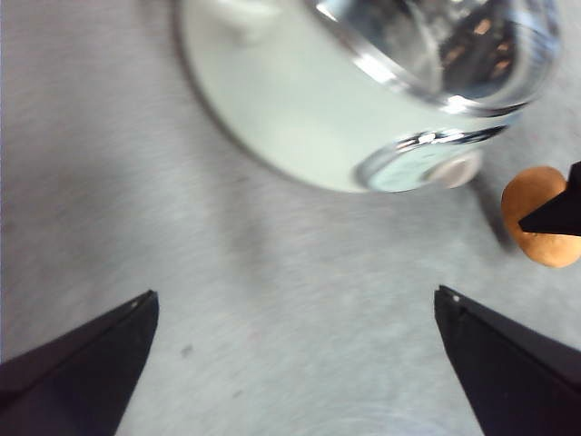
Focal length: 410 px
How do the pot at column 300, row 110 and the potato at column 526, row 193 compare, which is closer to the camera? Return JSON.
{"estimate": "pot"}

